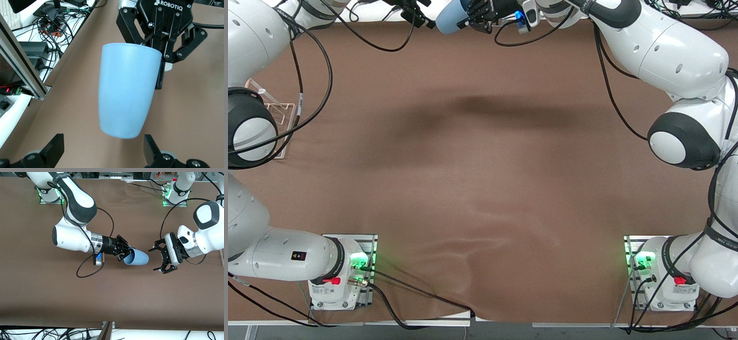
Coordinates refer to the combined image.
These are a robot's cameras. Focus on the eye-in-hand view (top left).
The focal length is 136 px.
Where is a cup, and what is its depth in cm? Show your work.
Pixel: (126, 90)
Edges: (122, 138), (132, 43)
Size in the image = √((132 − 122)² + (138 − 43)²) = 96 px
Physical size ≈ 11.6 cm
Distance from the camera = focal length × physical size / size in the image = 136 × 11.6 / 96 = 16.4 cm
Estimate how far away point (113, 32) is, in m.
0.86
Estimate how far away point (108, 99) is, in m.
0.17
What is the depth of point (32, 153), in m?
0.11
